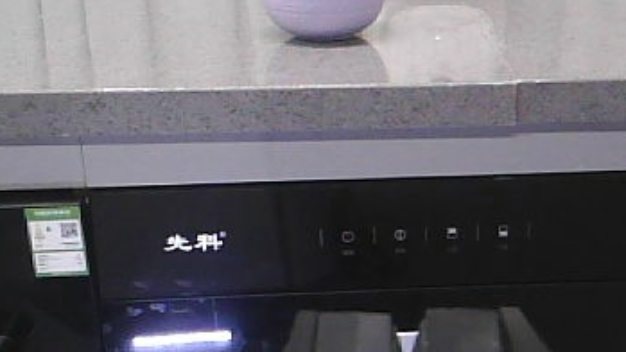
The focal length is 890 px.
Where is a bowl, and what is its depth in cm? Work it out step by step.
Location: (313, 2)
Edge pixels: (264, 4), (381, 4)
Size in pixels = 381 - 264 = 117 px
Physical size: about 11.4 cm
Distance from the camera = focal length * physical size / size in pixels = 890 * 11.4 / 117 = 86.7 cm
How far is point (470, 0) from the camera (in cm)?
110.1
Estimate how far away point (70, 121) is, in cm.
73.8
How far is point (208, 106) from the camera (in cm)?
74.1
